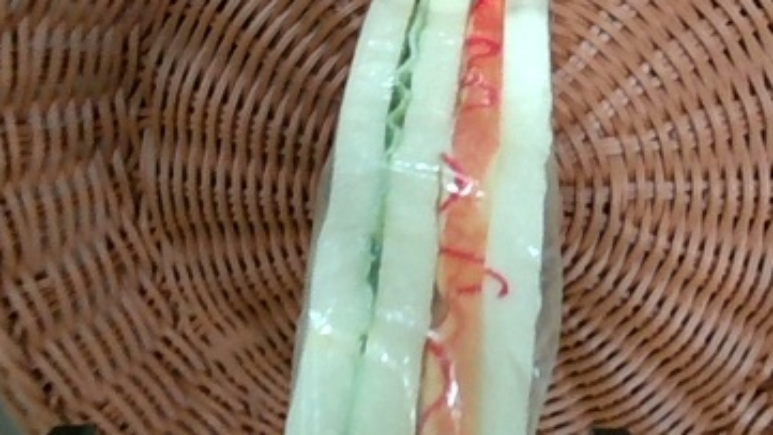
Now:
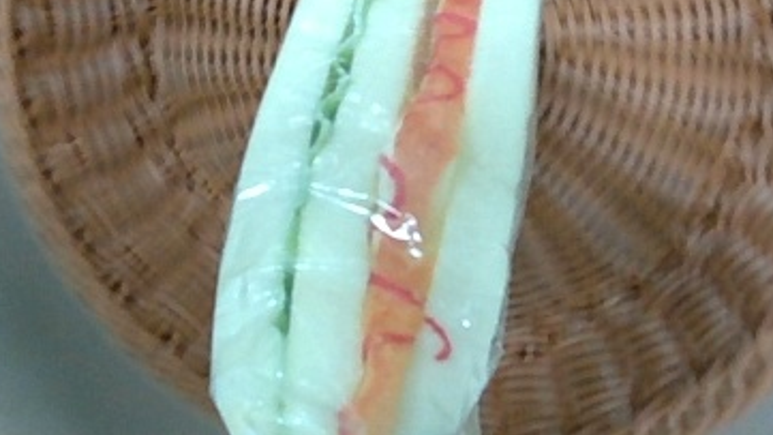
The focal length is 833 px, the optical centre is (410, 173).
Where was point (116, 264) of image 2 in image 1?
[93, 419]
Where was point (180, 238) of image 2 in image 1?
[165, 383]
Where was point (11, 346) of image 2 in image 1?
out of view
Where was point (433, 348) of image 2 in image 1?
moved
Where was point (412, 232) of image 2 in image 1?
moved
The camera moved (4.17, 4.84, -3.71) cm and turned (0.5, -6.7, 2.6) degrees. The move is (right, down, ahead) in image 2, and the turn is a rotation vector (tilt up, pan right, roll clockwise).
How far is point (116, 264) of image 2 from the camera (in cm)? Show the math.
In image 1: (93, 419)
Lens distortion: small
With the camera's turn undone = (93, 419) rotated by (-0.5, 6.7, -2.6) degrees = (211, 430)
Disparity in y = 430 - 264 = 166 px
Pixels from centre = 430 - 173 = 257 px
Depth = (focal length · move down - pixels from centre · move ahead) / disparity = (833 · 4.84 - 257 · (-3.71)) / 166 = (4031.72 - (-953.47)) / 166 = 4985.19 / 166 = 30.0 cm
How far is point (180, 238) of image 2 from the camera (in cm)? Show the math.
In image 1: (165, 383)
Lens distortion: small
With the camera's turn undone = (165, 383) rotated by (-0.5, 6.7, -2.6) degrees = (277, 394)
Disparity in y = 394 - 238 = 156 px
Pixels from centre = 394 - 173 = 221 px
Depth = (focal length · move down - pixels from centre · move ahead) / disparity = (833 · 4.84 - 221 · (-3.71)) / 156 = (4031.72 - (-819.91)) / 156 = 4851.63 / 156 = 31.1 cm
